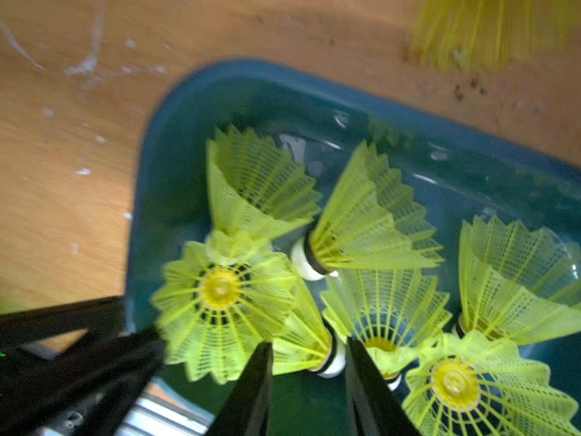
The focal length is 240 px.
Laterally, the motion-blurred shuttlecock @ (478, 391) lies away from the gripper tips by 10 cm to the right.
From the lens, the motion-blurred shuttlecock @ (478, 391) is about 14 cm away.
In image space, the end effector points at the motion-blurred shuttlecock @ (478, 391) after moving down.
